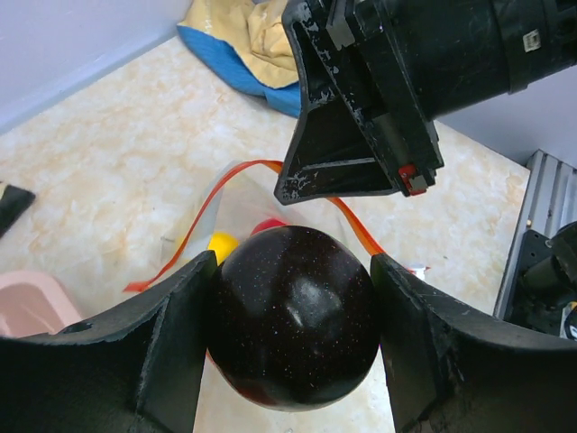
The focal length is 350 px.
Straight-line distance, the dark brown fruit near <292, 329> to the bag near <242, 203>: 40.5 centimeters.
A gripper closing on the dark brown fruit near <292, 329> needs an opening of about 5.5 centimeters.
The distance from the camera to the bag near <242, 203> is 49.5 centimeters.
